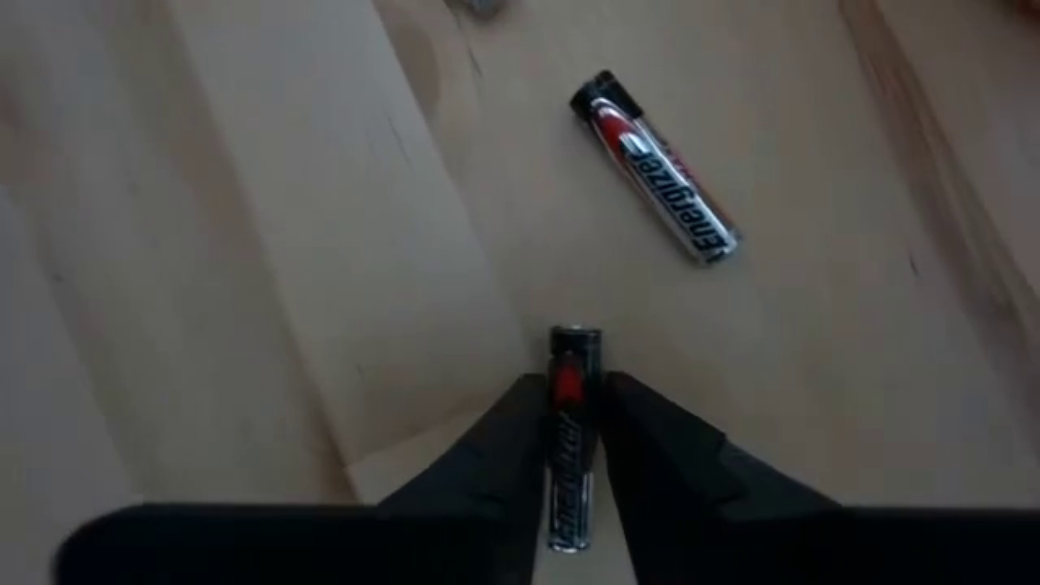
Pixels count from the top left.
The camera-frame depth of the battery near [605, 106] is 4 inches.
